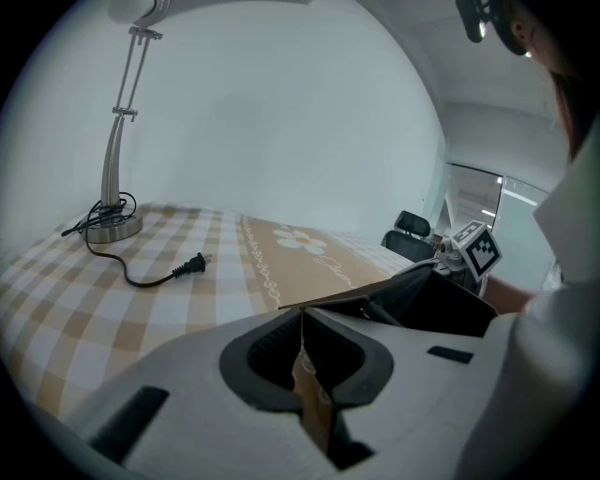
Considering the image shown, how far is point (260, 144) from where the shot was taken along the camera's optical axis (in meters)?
0.42

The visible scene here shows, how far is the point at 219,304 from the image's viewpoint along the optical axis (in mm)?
144

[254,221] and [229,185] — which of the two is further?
[254,221]

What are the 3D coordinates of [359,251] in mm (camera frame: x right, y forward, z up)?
(218, 487, -47)

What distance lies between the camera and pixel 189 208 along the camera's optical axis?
36.6 cm

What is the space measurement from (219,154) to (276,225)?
309mm

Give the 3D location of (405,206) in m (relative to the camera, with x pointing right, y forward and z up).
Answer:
(0.942, 1.067, 0.285)

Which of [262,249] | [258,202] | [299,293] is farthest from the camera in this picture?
[258,202]

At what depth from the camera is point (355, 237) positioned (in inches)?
27.55

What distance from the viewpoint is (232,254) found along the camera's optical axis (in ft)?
0.83

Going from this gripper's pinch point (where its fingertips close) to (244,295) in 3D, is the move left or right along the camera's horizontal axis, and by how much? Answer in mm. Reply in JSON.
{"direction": "left", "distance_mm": 80}

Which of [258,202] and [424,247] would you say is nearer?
[258,202]

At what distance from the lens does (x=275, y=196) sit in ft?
1.69

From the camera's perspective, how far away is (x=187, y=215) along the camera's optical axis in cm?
34.8

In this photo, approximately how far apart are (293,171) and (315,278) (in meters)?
0.42

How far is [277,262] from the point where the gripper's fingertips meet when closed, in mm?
168

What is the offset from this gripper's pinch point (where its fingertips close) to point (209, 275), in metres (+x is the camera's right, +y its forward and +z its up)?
(-0.139, 0.072, 0.000)

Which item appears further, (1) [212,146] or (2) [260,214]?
(2) [260,214]

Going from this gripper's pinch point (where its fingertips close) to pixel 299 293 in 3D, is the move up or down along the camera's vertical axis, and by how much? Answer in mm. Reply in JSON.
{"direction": "down", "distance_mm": 29}

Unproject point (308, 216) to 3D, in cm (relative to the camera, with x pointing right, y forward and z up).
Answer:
(4.2, 62.2, 10.1)

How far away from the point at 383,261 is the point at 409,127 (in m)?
1.10

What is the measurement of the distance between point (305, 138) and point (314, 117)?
0.10 m

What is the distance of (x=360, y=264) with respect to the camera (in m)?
0.37

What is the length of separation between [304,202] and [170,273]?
516mm

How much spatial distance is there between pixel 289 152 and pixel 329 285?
1.548 ft

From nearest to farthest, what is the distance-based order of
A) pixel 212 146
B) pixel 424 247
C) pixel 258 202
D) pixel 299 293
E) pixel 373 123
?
pixel 299 293 → pixel 212 146 → pixel 258 202 → pixel 373 123 → pixel 424 247

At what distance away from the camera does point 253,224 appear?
45.7 centimetres
